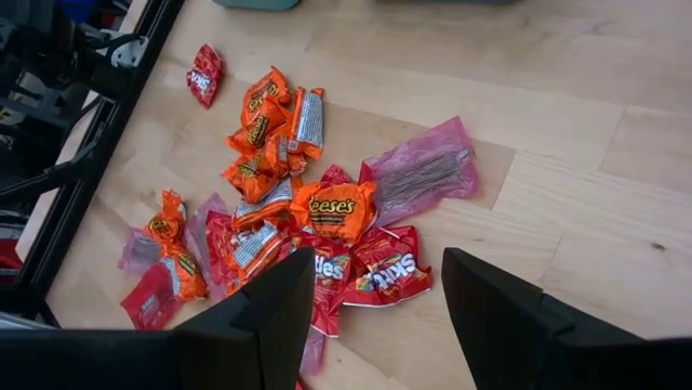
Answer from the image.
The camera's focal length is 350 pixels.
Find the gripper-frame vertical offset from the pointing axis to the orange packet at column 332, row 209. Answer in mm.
The up/down move of the end effector in its own frame that lines it up with the orange packet at column 332, row 209 is 52 millimetres down.
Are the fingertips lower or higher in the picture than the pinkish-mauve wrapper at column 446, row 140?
In the picture, the fingertips appear lower than the pinkish-mauve wrapper at column 446, row 140.
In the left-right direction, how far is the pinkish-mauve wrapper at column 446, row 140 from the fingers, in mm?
Compared with the fingertips, the pinkish-mauve wrapper at column 446, row 140 sits off to the side by 65 millimetres to the right.
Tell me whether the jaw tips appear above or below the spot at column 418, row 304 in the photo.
In the photo, the jaw tips are above the spot at column 418, row 304.
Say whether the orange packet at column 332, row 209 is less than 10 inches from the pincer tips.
Yes
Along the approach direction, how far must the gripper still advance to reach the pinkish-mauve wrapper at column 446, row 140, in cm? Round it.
Moving straight along its axis, the tool tip reaches the level of the pinkish-mauve wrapper at column 446, row 140 after 18 centimetres.
